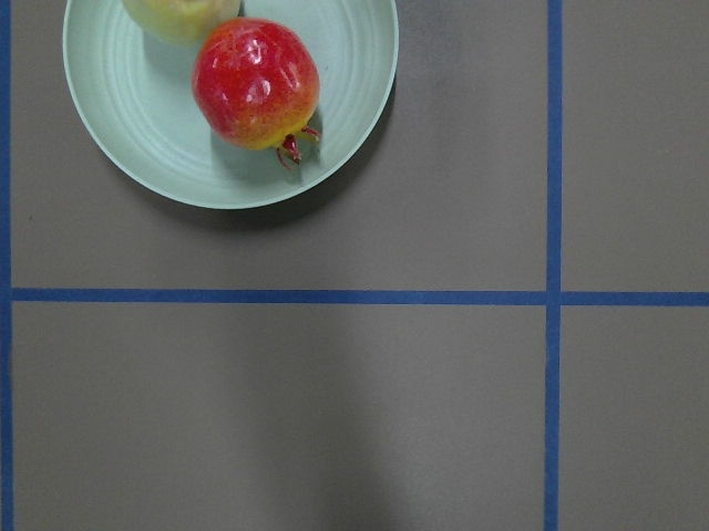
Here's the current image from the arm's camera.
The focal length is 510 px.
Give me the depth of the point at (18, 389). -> In this image, the depth of the point at (18, 389) is roughly 0.387 m.
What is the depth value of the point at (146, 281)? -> The depth of the point at (146, 281) is 0.379 m.
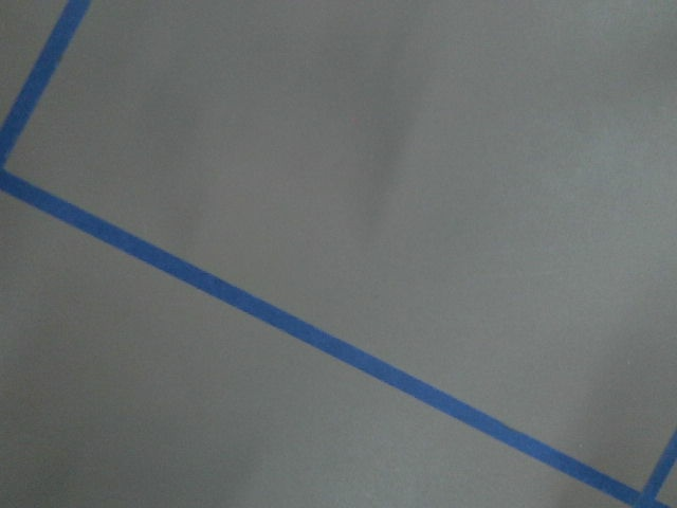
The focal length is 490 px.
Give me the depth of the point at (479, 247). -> In this image, the depth of the point at (479, 247) is roughly 0.264 m.
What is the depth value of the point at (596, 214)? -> The depth of the point at (596, 214) is 0.267 m.
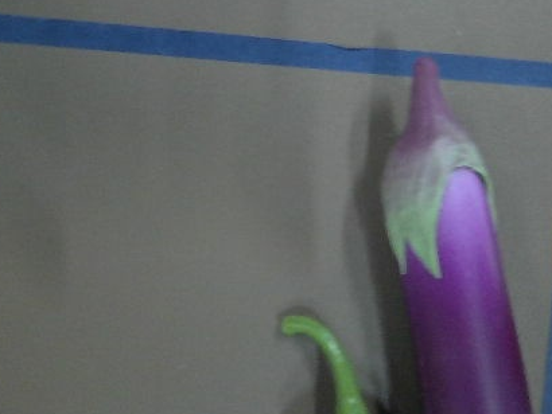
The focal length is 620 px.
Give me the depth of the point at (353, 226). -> In this image, the depth of the point at (353, 226) is roughly 0.240 m.
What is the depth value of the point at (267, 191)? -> The depth of the point at (267, 191) is 0.237 m.
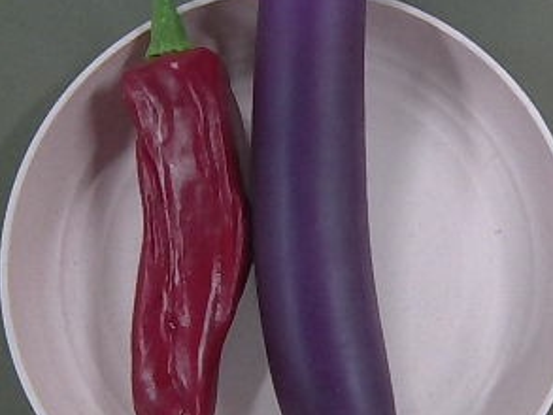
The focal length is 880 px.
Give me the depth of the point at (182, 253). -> In this image, the depth of the point at (182, 253) is roughly 0.294 m.
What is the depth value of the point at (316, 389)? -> The depth of the point at (316, 389) is 0.276 m.
